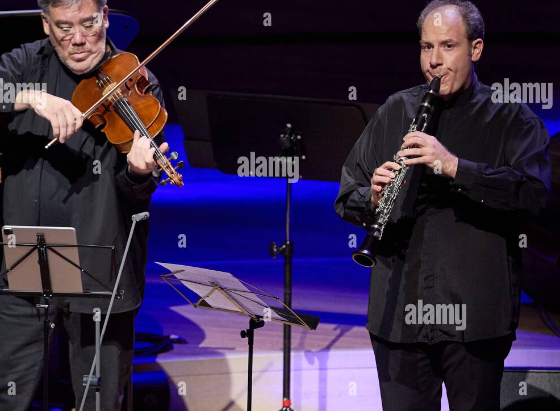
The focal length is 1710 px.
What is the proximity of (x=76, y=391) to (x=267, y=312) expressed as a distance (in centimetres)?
82

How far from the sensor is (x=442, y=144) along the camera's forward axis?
4393 mm

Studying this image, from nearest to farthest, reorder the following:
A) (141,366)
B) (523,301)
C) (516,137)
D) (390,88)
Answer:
(516,137) → (141,366) → (523,301) → (390,88)

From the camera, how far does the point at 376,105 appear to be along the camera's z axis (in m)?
5.82

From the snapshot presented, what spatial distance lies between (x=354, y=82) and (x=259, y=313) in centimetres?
579

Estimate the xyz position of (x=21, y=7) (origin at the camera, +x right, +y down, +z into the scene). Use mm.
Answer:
(-1542, -1183, 10185)

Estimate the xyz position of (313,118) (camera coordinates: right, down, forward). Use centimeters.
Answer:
(12, -31, 617)

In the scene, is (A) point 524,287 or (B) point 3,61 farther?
(A) point 524,287

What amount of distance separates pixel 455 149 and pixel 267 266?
457 centimetres

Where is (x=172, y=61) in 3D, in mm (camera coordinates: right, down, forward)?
(-644, -870, 10264)

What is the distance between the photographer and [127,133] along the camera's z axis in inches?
196

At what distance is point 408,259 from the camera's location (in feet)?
14.5

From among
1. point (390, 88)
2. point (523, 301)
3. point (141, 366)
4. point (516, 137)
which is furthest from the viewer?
point (390, 88)

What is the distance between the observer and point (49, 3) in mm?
4917

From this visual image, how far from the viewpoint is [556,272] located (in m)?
7.48

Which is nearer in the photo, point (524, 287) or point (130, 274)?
point (130, 274)

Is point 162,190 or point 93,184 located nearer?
point 93,184

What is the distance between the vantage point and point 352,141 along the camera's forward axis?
6133mm

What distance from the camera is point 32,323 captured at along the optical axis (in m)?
4.92

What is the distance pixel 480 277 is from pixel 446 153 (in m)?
0.35

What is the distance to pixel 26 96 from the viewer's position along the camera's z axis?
188 inches

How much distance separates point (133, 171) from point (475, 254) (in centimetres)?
102

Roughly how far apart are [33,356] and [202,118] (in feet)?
5.73
